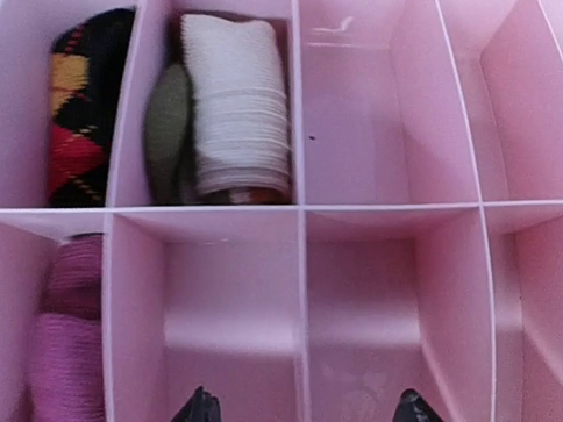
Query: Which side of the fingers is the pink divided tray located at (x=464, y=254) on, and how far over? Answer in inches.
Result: Maybe 2.3in to the right.
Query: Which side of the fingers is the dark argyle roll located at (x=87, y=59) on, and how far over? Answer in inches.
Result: Maybe 3.7in to the left.
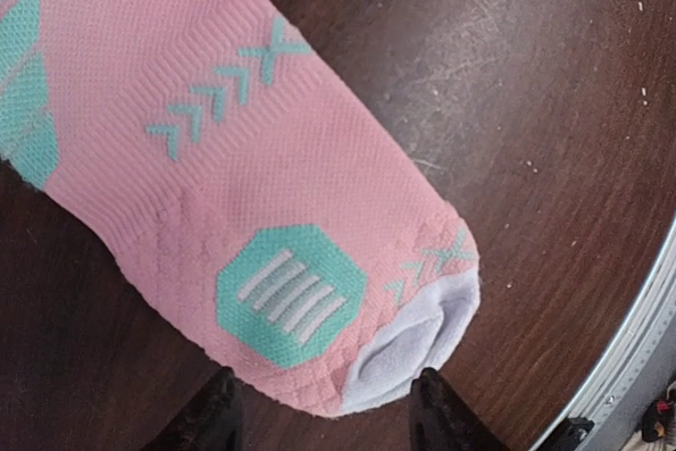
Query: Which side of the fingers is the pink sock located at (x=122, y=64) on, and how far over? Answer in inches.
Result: Maybe 2.2in to the left.
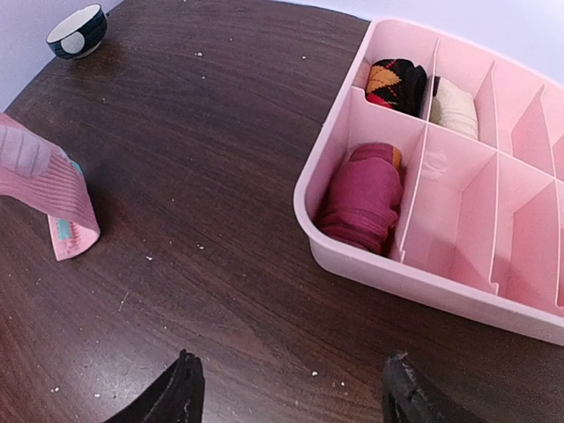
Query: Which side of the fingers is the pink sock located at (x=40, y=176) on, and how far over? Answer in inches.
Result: Maybe 7.7in to the left.
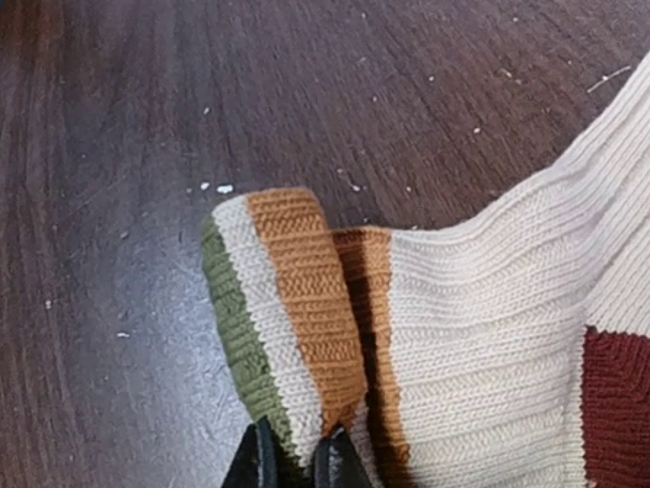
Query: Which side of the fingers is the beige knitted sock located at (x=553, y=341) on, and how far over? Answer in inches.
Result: Maybe 2.0in to the right.
